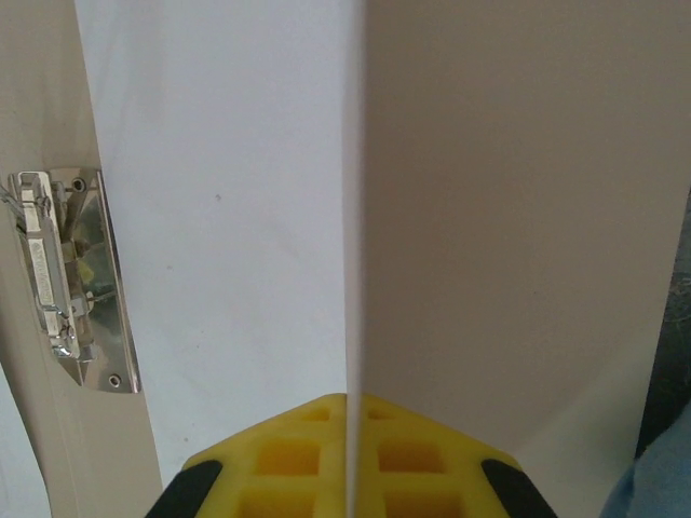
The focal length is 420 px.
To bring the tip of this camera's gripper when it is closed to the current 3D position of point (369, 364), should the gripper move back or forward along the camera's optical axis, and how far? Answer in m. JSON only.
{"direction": "forward", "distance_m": 0.057}

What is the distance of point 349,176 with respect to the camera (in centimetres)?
14.4

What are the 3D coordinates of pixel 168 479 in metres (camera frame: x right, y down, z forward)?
(-0.088, 0.109, 0.204)

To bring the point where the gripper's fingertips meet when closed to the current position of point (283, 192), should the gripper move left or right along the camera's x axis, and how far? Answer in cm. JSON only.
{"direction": "left", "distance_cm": 2.4}

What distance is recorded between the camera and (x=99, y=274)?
0.582 feet

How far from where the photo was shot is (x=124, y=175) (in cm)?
16.4

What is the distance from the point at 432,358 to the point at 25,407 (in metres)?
0.206

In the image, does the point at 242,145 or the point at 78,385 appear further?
the point at 78,385

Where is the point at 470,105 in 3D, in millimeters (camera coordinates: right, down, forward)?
(37, -46, 129)

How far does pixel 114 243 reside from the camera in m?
0.174

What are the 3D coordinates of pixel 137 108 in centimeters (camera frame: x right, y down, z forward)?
(-7.9, -5.5, 15.6)

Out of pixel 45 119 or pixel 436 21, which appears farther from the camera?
pixel 45 119

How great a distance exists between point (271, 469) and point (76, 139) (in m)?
0.156

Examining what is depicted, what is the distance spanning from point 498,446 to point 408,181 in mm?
104

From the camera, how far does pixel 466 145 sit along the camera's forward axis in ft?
0.430

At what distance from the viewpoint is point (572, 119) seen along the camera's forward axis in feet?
0.412

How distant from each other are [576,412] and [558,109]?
0.340 feet

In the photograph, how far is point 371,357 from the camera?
0.492 ft

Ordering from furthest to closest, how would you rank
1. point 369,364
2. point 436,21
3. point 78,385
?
point 78,385, point 369,364, point 436,21

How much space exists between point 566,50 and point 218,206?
126mm

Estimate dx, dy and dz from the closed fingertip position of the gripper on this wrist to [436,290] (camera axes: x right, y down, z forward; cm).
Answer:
(2.9, -2.3, 4.9)

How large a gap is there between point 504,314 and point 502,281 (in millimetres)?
12

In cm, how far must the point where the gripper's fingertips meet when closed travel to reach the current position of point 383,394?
6.2

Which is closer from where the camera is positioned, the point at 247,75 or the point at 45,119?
the point at 247,75

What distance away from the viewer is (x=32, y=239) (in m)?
0.180

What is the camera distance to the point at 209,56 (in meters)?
0.145

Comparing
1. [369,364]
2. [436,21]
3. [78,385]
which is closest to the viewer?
[436,21]
